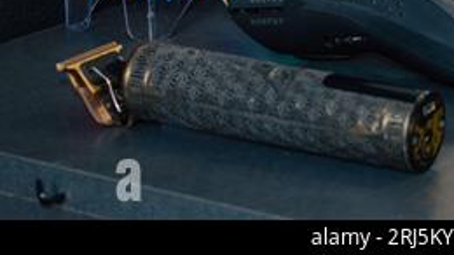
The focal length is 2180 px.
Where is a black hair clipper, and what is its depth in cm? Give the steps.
Location: (261, 102)
Opposite edges: (58, 67), (442, 133)
Size in the image = √((442 − 58)² + (133 − 67)²) = 390 px
Real size ≈ 16.0 cm
Depth = focal length × real size ÷ size in the image = 2180 × 16.0 ÷ 390 = 89.4 cm
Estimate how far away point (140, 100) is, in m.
0.909
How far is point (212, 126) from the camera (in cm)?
90.2
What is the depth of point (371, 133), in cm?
86.7
